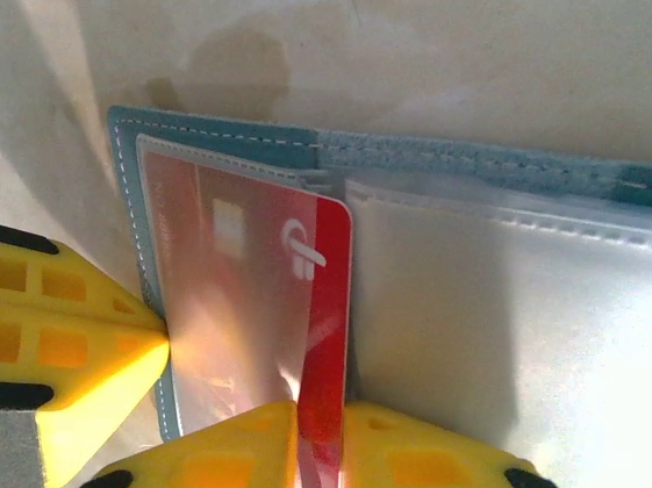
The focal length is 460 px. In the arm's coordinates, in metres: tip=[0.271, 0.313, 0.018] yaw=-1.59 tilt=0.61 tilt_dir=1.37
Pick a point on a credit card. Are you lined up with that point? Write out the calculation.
Credit card: at (328, 303)
Going straight down, the gripper lands at: (319, 422)
Gap right in the image: about 0.003 m
Gap up in the image: about 0.028 m
Image right, in the arm's axes = (cos(yaw), sin(yaw)) = (cos(-1.59), sin(-1.59)) = (-0.019, -1.000)
Image up, in the arm's axes = (-sin(yaw), cos(yaw)) = (1.000, -0.019)
Move = gap right * image right + gap up * image up = 0.003 * (-0.019, -1.000) + 0.028 * (1.000, -0.019) = (0.028, -0.004) m
Goal = tip + move = (0.271, 0.313) + (0.028, -0.004) = (0.299, 0.309) m
Length of the move = sqrt(0.028^2 + (-0.004)^2) = 0.028 m
Lined up (within 0.02 m)? 0.028 >= 0.02, so no
